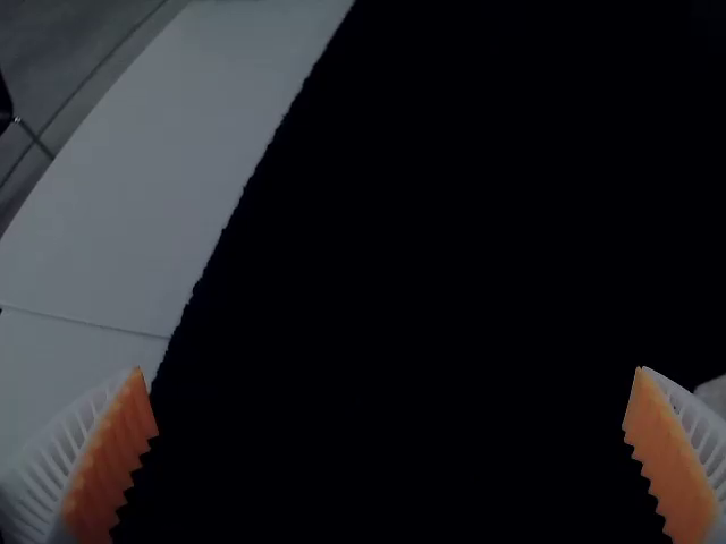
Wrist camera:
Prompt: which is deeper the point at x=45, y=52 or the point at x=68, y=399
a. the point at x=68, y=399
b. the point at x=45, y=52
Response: b.

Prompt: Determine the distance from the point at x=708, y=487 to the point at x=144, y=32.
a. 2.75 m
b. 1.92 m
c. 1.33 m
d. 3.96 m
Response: a.

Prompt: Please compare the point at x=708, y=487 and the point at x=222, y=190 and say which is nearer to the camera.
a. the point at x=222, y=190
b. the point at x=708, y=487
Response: b.

